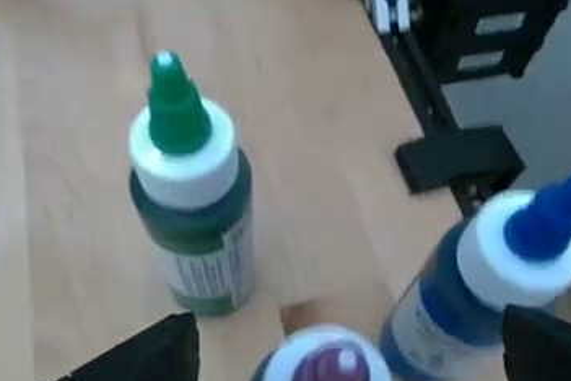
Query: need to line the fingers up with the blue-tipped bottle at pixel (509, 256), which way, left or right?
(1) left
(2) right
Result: 2
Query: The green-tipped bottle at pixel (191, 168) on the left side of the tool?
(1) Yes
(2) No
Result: 1
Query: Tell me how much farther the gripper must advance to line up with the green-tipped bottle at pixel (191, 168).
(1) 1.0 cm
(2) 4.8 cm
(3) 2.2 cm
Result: 3
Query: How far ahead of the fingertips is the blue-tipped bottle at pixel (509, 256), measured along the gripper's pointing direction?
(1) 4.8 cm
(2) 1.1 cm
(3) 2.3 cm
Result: 2
